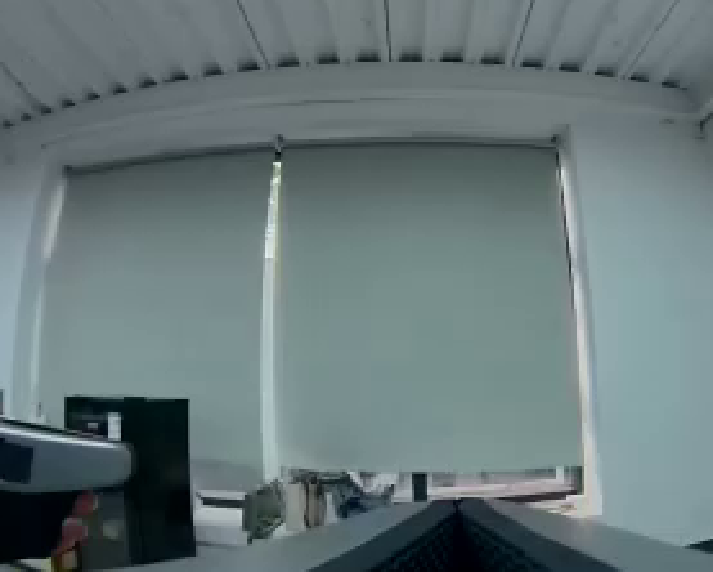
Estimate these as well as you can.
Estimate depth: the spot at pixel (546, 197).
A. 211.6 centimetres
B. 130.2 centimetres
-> A
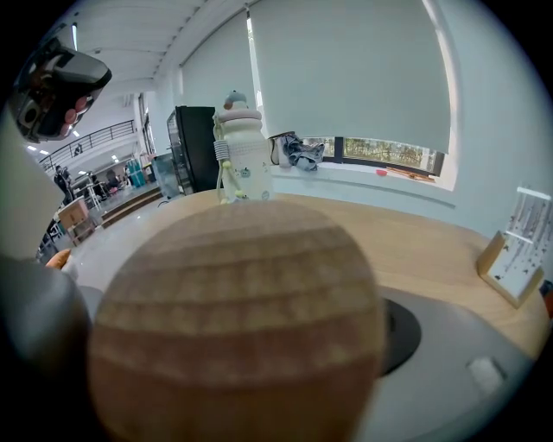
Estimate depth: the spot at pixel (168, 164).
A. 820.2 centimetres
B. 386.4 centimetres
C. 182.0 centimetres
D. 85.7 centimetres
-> C
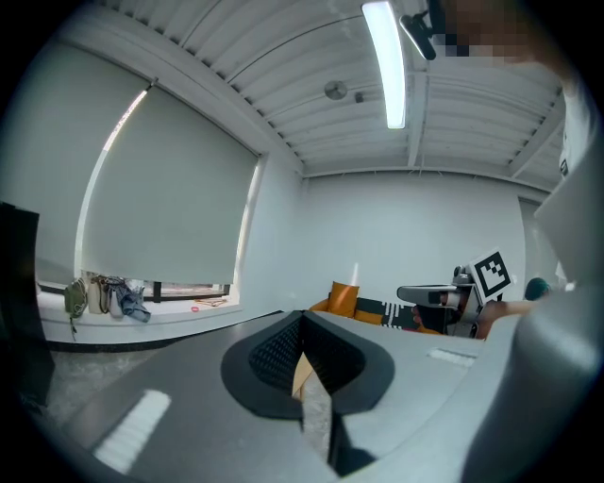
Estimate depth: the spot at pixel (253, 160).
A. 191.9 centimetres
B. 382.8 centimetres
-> A
